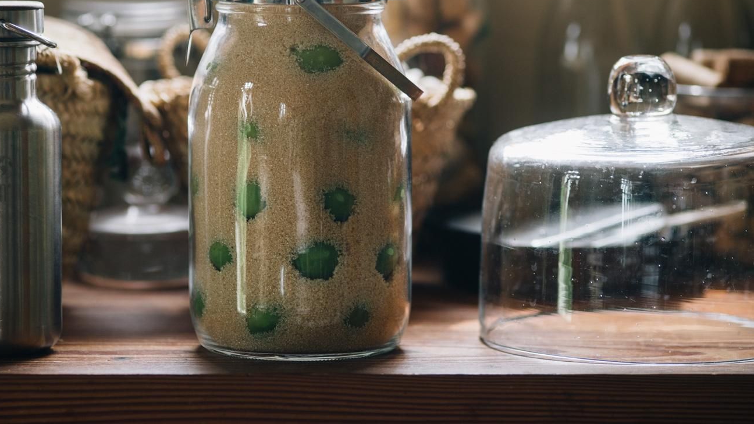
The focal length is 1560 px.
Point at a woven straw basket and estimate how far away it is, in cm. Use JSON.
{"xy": [424, 109], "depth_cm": 107.2}
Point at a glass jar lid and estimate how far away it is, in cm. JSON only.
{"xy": [125, 15], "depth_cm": 124.9}
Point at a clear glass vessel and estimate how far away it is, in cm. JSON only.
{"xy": [297, 163], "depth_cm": 89.7}
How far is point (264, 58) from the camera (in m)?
0.906
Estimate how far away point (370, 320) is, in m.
0.920
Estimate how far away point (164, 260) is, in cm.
115.4
